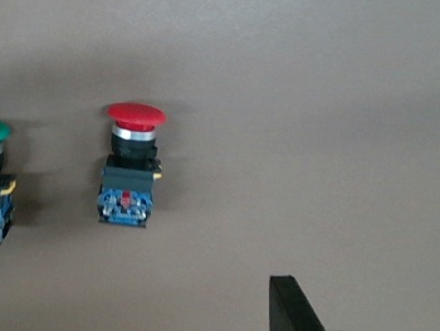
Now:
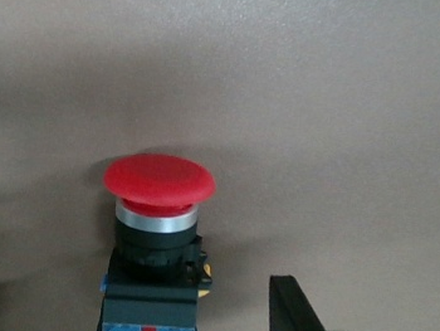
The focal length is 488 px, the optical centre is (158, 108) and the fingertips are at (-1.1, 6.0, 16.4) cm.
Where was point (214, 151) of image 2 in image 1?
[167, 103]
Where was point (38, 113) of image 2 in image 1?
[70, 78]
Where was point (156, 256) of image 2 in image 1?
[132, 152]
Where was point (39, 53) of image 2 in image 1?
[73, 45]
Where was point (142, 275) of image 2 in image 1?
[124, 162]
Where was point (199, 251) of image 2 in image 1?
[155, 154]
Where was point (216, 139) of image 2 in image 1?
[169, 96]
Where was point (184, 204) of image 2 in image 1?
[147, 125]
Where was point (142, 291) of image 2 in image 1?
[124, 172]
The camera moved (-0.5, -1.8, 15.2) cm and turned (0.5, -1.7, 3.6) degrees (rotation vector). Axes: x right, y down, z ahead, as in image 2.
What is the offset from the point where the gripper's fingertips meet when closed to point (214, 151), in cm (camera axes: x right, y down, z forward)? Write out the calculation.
In image 1: (167, 103)
Lens distortion: small
Corrected for the turn = (167, 103) rotated by (-0.5, 1.7, -3.6) degrees = (181, 106)
Parallax in y = 106 - 151 = -45 px
Pixels from centre = 106 - 108 = -2 px
Depth = (focal length · move down - pixels from centre · move ahead) / parallax = (488 · (-1.8) - (-2) · 15.2) / (-45) = (-878.4 - (-30.4)) / (-45) = -848 / (-45) = 18.8 cm
Right of the camera = (x - centre x) · depth / focal length = (214 - 158) · 18.8 / 488 = 2.2 cm
Down from the camera = (y - centre y) · depth / focal length = (151 - 108) · 18.8 / 488 = 1.7 cm
From the fingertips = (right, down, depth) - fingertips = (2.2, 1.7, 18.8) - (-1.1, 6.0, 16.4) = (3.3, -4.3, 2.4) cm
Would closing now pinch that exact spot? no
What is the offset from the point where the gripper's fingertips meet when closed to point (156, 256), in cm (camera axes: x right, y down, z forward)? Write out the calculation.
In image 1: (132, 152)
Lens distortion: small
Corrected for the turn = (132, 152) rotated by (-0.5, 1.7, -3.6) degrees = (149, 157)
Parallax in y = 157 - 256 = -99 px
Pixels from centre = 157 - 108 = 49 px
Depth = (focal length · move down - pixels from centre · move ahead) / parallax = (488 · (-1.8) - 49 · 15.2) / (-99) = (-878.4 - 744.8) / (-99) = -1623.2 / (-99) = 16.4 cm
Right of the camera = (x - centre x) · depth / focal length = (156 - 158) · 16.4 / 488 = -0.1 cm
Down from the camera = (y - centre y) · depth / focal length = (256 - 108) · 16.4 / 488 = 5.0 cm
From the fingertips = (right, down, depth) - fingertips = (-0.1, 5.0, 16.4) - (-1.1, 6.0, 16.4) = (1.0, -1.0, 0.0) cm
Would closing now pinch that exact spot? yes
